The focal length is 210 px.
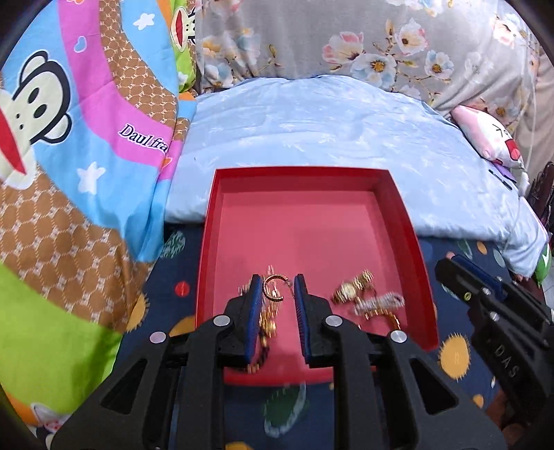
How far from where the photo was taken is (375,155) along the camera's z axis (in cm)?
40.3

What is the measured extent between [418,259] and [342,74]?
3.021ft

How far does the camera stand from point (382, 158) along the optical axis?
39.9 centimetres

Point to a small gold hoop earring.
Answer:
(274, 288)

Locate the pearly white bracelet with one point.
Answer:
(379, 301)

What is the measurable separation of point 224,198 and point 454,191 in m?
0.471

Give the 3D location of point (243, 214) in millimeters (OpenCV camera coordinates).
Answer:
(-44, -14, 282)

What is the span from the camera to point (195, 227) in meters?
0.310

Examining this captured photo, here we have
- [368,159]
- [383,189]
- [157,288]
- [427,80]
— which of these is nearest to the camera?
[157,288]

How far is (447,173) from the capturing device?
0.398 meters

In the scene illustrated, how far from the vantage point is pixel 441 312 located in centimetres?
21.1

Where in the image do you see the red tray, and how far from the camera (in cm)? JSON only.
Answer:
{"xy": [412, 239], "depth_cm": 21.7}

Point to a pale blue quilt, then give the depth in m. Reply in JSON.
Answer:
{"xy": [329, 121], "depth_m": 0.519}

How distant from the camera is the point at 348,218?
0.918 feet

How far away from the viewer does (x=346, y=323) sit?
0.075 m

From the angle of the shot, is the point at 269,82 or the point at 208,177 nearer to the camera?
the point at 208,177

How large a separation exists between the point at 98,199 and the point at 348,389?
36.0 centimetres

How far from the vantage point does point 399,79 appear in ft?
2.289

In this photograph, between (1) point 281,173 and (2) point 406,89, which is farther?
(2) point 406,89

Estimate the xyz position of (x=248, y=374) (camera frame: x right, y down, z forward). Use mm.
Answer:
(-29, 151, 176)

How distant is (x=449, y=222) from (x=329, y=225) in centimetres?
23.3
